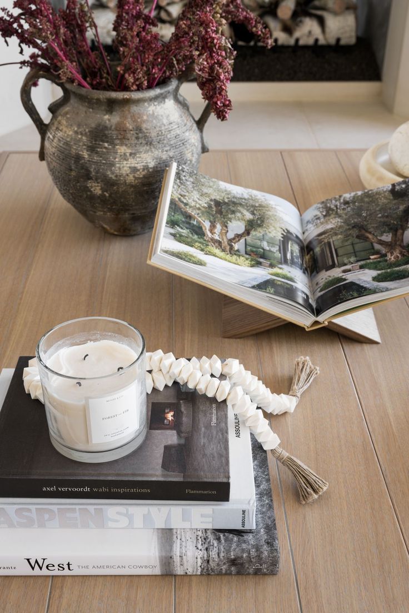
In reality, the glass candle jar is 0.3 feet wide.
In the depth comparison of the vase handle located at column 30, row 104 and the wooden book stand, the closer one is the wooden book stand.
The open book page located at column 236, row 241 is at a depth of 4.3 feet.
